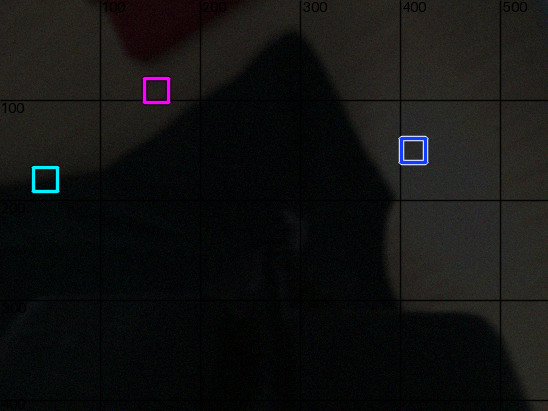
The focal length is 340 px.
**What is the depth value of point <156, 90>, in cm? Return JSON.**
{"estimate_cm": 28.9}

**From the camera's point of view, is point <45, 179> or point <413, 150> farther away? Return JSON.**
{"estimate": "point <45, 179>"}

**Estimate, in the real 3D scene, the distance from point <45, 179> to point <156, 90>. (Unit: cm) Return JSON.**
{"estimate_cm": 14.3}

